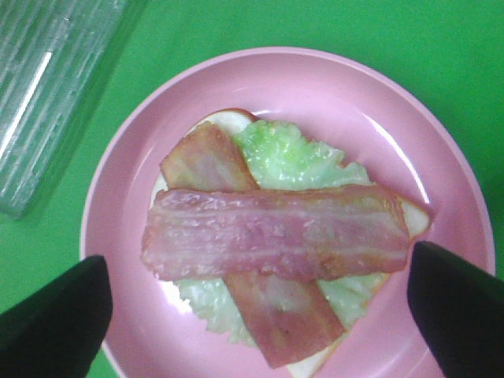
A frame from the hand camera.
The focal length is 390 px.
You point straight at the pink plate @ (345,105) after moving 5 cm right and 3 cm up.
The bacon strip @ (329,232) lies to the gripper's right.
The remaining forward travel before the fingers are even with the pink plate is 10 cm.
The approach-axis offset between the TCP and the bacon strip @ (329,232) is 7 cm.
